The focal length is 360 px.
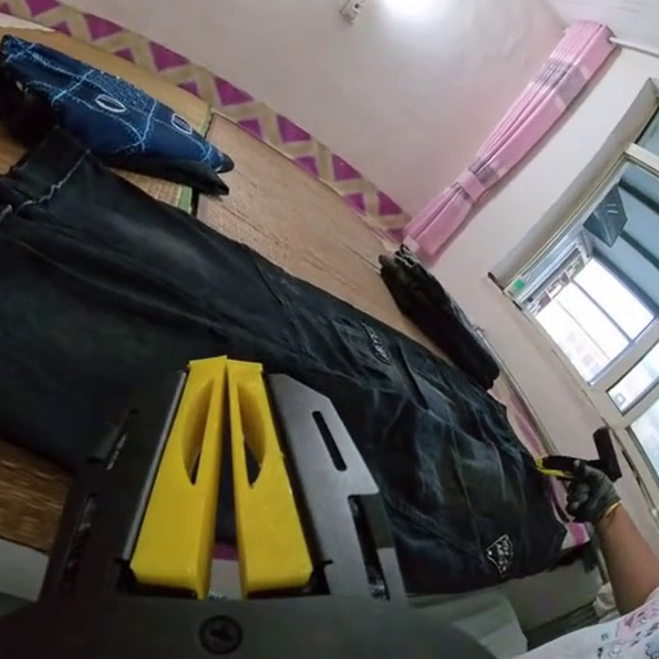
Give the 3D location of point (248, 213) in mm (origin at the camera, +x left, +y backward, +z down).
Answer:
(152, -680, -230)

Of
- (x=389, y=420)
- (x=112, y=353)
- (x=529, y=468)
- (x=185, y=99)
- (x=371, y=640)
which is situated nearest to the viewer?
(x=371, y=640)

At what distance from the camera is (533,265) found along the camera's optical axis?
202.5 cm

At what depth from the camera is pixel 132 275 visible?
26.8 centimetres

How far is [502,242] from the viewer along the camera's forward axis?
2.089 metres

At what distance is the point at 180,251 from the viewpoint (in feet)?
1.227

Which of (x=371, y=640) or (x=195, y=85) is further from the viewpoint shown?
(x=195, y=85)

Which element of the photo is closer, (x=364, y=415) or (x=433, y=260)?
(x=364, y=415)

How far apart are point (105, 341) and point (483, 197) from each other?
8.296 feet

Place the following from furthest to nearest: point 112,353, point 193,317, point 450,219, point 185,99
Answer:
point 450,219, point 185,99, point 193,317, point 112,353

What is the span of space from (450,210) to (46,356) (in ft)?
8.030

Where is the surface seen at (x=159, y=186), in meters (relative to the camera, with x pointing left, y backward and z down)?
(0.242, -0.475, -0.219)

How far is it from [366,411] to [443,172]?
248.1 cm

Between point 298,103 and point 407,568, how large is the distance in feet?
7.615

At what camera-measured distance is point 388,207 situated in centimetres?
254.4

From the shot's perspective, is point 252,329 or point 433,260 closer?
point 252,329

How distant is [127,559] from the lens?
0.051m

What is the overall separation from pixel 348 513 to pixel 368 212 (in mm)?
2623

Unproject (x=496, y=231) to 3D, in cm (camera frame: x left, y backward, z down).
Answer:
(-105.6, -214.3, -60.1)

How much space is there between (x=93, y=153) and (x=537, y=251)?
7.506ft

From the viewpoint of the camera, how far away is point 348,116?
6.860 ft

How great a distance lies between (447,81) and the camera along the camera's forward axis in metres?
2.005

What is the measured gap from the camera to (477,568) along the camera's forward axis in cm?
40.9
